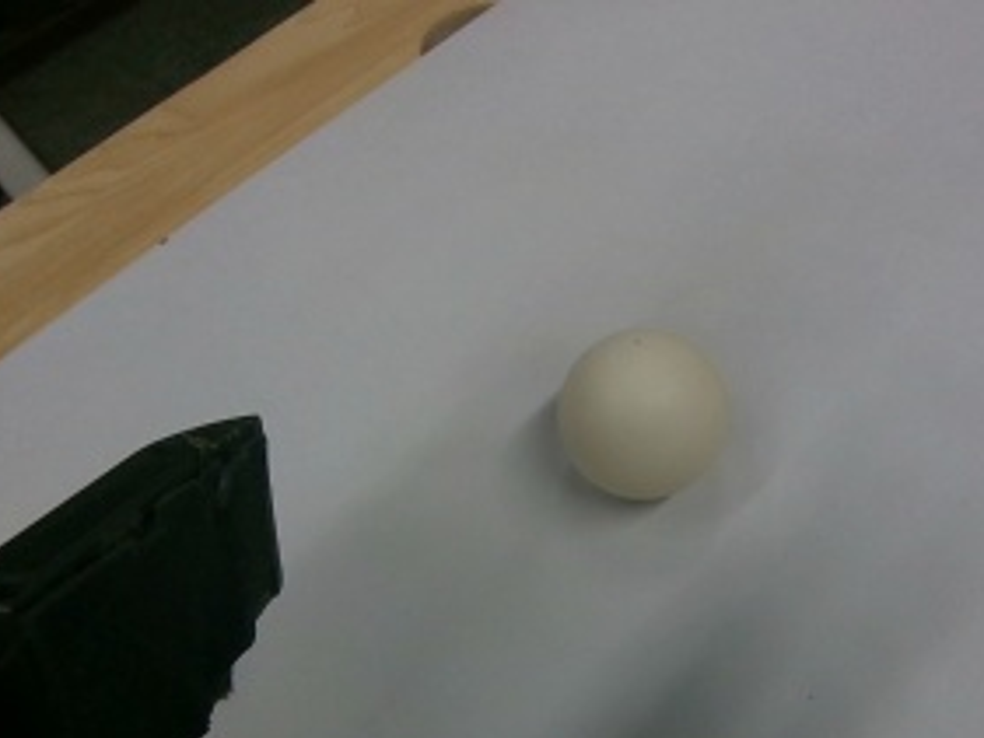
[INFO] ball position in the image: (642, 417)
